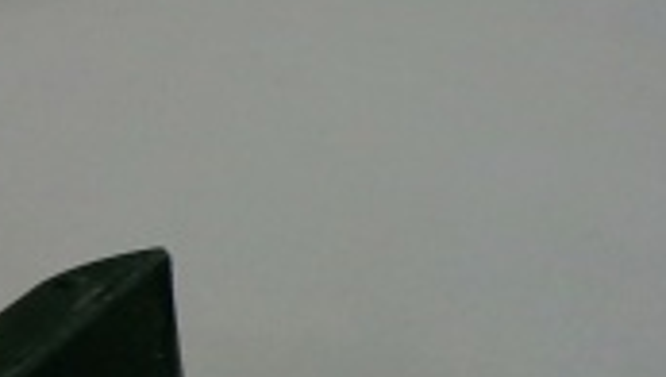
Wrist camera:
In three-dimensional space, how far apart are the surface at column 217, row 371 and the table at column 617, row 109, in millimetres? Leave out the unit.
132
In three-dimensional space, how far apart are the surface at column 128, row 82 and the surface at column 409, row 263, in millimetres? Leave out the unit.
125
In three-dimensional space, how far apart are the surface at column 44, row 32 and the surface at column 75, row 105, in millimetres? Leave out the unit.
51
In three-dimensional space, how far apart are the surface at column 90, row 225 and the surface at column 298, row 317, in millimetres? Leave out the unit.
70
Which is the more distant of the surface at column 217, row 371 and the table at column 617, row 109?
table at column 617, row 109
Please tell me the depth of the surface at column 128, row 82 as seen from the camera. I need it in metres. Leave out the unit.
0.29
